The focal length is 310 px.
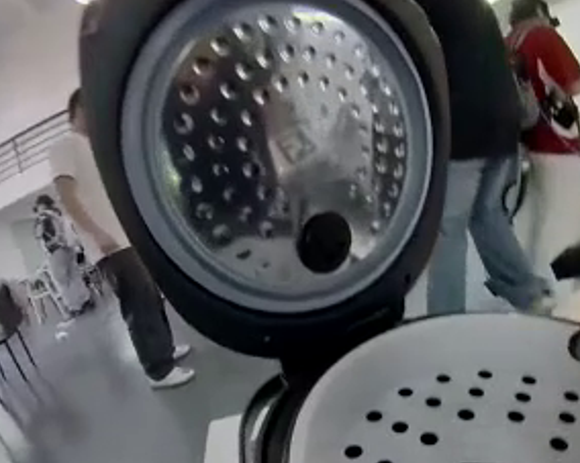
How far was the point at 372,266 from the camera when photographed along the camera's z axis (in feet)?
0.805

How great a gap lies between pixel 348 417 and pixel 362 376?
0.033 m

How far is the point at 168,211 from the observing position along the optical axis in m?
0.167

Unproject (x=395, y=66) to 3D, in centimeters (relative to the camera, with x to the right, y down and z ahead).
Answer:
(7.8, -13.3, 23.0)

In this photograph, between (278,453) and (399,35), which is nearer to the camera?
(278,453)

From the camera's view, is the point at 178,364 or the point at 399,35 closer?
the point at 399,35

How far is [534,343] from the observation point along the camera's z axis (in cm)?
18.2

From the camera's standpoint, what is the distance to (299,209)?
0.701ft

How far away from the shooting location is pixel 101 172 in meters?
0.141

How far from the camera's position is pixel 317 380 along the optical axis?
19.3 cm

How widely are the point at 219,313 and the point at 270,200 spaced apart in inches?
3.07

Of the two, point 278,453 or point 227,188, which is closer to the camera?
point 278,453

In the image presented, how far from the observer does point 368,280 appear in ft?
0.794

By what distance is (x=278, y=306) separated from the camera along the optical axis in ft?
0.666

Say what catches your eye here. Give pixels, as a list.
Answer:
- tray [527,425]

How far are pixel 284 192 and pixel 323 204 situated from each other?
0.032m

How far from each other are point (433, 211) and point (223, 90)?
7.73 inches

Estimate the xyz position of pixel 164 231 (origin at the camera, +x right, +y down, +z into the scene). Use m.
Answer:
(-0.068, -0.002, 0.165)
